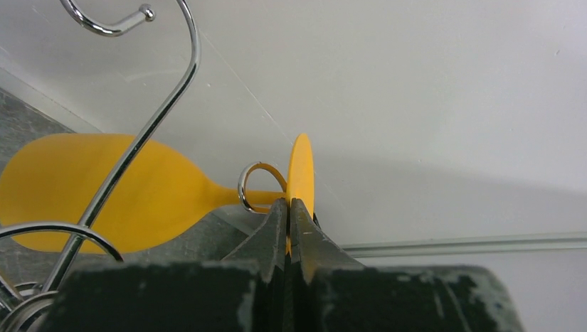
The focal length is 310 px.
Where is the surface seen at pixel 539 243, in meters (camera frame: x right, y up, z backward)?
(0.502, -0.158, -0.616)

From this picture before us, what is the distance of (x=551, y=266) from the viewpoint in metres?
0.601

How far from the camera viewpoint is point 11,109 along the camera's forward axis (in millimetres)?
344

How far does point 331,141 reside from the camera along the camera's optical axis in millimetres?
424

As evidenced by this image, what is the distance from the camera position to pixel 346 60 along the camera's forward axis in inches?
12.30

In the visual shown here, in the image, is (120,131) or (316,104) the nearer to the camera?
(316,104)

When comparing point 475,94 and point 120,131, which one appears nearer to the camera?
point 475,94

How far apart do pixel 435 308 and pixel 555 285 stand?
0.771 metres

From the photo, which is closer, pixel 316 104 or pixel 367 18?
pixel 367 18

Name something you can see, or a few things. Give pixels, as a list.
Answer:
- rack [159,114]
- bowl [81,188]

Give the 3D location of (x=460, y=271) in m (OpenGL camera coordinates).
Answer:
(0.018, -0.012, -0.033)

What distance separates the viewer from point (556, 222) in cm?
56.4

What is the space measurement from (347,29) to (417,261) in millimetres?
608

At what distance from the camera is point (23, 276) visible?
1.080 ft

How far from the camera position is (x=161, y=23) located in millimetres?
291

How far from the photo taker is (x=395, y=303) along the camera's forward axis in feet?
0.101

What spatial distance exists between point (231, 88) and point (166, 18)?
0.096 metres

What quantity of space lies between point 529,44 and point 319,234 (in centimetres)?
30.7
